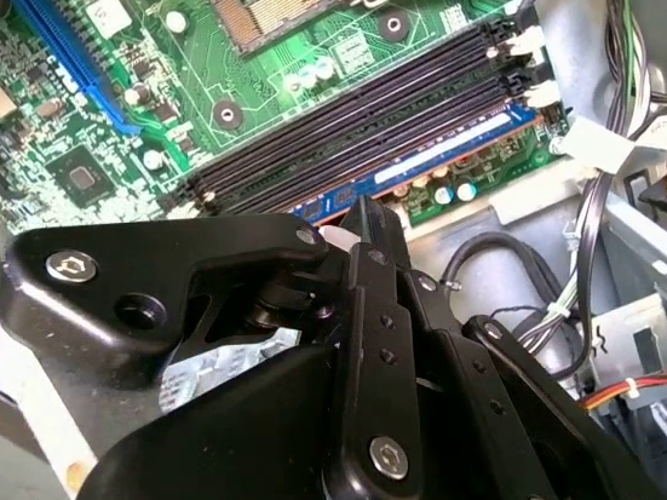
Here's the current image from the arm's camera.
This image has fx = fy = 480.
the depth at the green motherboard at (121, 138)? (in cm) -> 20.2 centimeters.
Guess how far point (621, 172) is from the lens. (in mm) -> 208 millimeters.
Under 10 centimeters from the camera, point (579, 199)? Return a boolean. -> False
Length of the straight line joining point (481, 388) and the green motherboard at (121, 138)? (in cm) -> 17.9 centimeters.
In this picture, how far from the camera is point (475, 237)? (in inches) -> 9.0 inches.
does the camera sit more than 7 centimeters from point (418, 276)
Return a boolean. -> True
